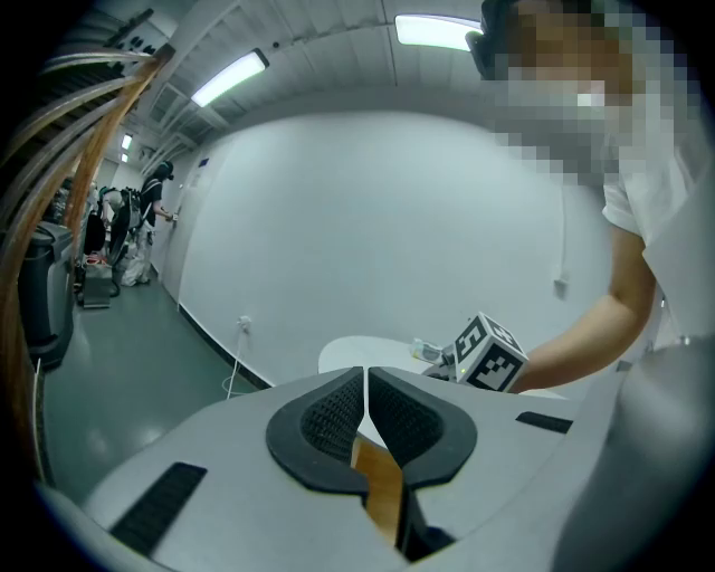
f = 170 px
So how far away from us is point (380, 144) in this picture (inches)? Estimated at 34.2 inches.
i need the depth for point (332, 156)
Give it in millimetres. Roughly 935 millimetres from the viewpoint.
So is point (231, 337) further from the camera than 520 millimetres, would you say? yes
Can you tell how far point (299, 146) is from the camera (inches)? I'd say 39.5 inches.
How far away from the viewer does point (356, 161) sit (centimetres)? About 89.5 centimetres from the camera.
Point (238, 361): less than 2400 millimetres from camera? yes
